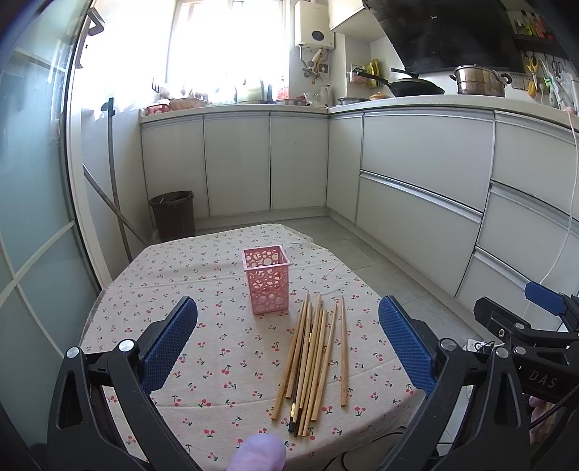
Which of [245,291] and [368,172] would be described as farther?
[368,172]

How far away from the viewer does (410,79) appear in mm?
815

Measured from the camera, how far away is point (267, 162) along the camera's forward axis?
1.344 meters

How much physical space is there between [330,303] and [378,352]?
0.477ft

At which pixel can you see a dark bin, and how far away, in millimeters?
(172,214), 1013 millimeters

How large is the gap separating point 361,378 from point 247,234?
54.1 centimetres

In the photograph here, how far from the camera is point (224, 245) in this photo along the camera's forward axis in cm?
62.8

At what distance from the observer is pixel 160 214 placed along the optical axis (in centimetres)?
100.8

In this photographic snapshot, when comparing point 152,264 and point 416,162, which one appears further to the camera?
point 416,162

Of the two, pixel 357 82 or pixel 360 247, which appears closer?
pixel 360 247

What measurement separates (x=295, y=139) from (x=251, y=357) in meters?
1.313

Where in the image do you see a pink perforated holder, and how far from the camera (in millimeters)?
(266,280), 366 millimeters

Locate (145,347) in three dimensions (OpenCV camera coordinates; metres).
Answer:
(-0.055, 0.042, 0.064)

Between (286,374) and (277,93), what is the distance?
2027 millimetres

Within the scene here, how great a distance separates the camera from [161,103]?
1.055m

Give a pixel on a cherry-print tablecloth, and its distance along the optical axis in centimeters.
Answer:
(203,290), 44.8 centimeters

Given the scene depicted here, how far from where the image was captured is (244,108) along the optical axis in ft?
3.786

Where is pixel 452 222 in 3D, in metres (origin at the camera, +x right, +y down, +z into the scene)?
(0.570, -0.050, 0.630)

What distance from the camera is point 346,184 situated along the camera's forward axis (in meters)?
1.290

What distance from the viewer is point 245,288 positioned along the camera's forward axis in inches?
18.15
